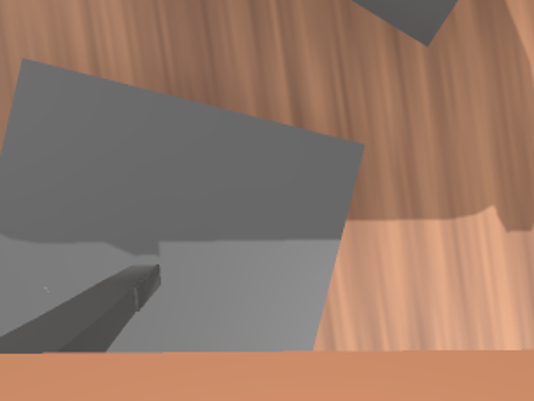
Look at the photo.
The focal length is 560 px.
Advance the TCP 1.6 centimetres along its approach direction: would it remain short of pixel <338, 63>? Return a boolean.

True

Should the TCP slide left or right to align with the tile near <165, 204>? Answer in a sentence.

It's left for the tile near <165, 204>.

Determine whether the gripper is lined up with pixel <338, 63> to a tolerance of 2.3 centimetres. Return a boolean.

False

Q: lateral offset of pixel <513, 249> from the end effector's fingertips. Tell me briefly.

For pixel <513, 249>: 4.8 centimetres right.

What's the depth to pixel <513, 249>? Tell me briefly.

Close to 16.4 centimetres.

